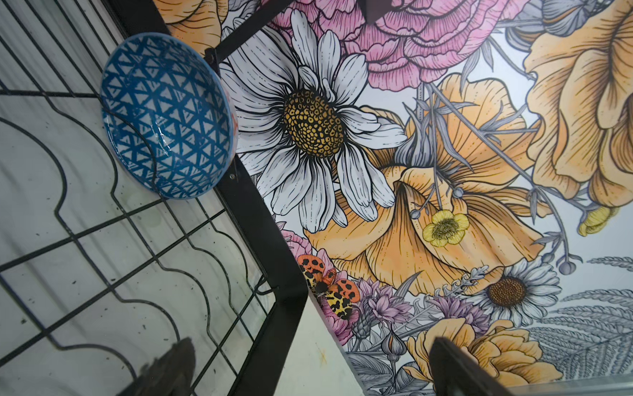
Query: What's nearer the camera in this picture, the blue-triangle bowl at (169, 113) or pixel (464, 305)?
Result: the blue-triangle bowl at (169, 113)
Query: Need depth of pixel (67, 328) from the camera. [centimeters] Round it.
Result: around 13 centimeters
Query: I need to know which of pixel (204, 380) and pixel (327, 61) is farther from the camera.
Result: pixel (327, 61)
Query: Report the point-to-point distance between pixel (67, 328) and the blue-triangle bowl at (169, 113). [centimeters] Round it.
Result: around 18 centimeters
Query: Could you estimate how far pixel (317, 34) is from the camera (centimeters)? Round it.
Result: around 34 centimeters
